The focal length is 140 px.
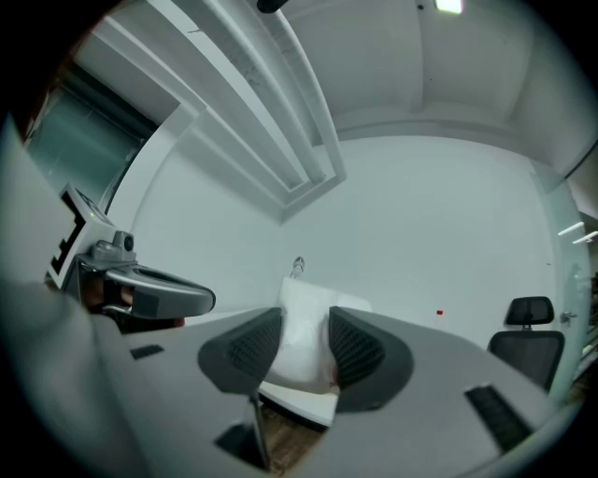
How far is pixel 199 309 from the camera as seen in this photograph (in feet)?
0.353

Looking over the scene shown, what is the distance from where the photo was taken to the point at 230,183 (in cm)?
78.6

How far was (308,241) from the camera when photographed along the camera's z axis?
3.445 ft

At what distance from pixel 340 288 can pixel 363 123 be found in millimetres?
1859

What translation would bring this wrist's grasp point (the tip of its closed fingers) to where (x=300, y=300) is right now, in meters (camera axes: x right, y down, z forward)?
(0.006, 0.005, 0.019)

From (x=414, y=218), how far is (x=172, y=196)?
1348 mm

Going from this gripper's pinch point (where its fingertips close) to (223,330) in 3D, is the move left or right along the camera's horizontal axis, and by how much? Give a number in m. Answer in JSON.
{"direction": "left", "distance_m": 0.034}

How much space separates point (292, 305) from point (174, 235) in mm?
719

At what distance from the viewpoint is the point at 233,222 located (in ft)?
2.681

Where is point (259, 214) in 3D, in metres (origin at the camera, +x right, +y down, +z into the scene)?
(-0.310, -0.175, 1.004)

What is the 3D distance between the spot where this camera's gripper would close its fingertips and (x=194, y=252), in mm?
743

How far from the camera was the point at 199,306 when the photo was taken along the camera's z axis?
0.353 feet

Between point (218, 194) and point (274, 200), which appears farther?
point (274, 200)

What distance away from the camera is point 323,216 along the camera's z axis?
3.480 feet

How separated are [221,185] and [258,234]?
41.8cm

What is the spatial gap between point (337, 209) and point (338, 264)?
40.8 centimetres

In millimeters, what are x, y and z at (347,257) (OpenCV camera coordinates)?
(295, 125, 887)

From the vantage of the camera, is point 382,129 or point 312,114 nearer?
point 312,114

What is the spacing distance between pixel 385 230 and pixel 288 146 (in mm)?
934

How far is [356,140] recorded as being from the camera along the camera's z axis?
45.54 inches

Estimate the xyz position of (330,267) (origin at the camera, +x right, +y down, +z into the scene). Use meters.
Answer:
(0.191, 0.196, 0.918)

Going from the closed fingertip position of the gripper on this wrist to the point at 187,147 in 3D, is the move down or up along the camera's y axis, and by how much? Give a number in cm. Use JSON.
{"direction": "up", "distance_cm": 52.1}

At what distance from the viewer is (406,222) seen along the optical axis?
2.544 ft

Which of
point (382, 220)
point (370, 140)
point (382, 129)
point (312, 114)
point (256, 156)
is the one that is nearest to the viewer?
point (312, 114)

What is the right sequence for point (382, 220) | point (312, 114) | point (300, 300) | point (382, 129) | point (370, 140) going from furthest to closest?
point (382, 129) > point (370, 140) > point (382, 220) > point (312, 114) > point (300, 300)

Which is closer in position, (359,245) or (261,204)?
(359,245)

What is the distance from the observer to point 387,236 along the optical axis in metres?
0.809
